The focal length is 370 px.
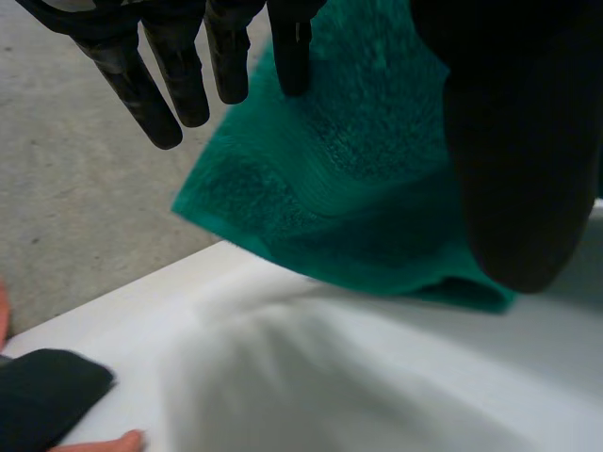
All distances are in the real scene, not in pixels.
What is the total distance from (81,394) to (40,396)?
2.0 centimetres

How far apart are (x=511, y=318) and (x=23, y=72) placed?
560 mm

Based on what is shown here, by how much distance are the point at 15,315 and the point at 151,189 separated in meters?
0.23

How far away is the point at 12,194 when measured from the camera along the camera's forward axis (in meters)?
0.45

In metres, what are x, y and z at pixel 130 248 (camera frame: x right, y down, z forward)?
(-0.238, 0.026, 0.510)

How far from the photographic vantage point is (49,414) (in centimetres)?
19.4

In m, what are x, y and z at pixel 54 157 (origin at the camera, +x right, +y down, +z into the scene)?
(-0.312, -0.090, 0.461)

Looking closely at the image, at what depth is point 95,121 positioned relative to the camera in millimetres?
478

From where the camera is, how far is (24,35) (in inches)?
17.21

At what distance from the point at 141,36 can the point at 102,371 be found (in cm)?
44.8

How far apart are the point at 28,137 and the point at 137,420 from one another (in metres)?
0.41

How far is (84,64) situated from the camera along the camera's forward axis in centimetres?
46.6

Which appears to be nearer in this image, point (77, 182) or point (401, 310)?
point (401, 310)

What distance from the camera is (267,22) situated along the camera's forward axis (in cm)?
56.8

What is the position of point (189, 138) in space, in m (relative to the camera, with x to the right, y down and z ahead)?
(-0.162, -0.130, 0.532)

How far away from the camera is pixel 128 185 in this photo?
50.2 centimetres

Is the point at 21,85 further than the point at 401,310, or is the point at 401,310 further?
the point at 21,85

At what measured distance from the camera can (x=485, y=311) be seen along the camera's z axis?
0.662 ft

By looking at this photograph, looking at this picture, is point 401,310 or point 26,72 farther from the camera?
point 26,72

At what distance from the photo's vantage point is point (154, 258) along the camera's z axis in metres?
0.53

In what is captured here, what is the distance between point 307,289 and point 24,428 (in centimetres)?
19.1
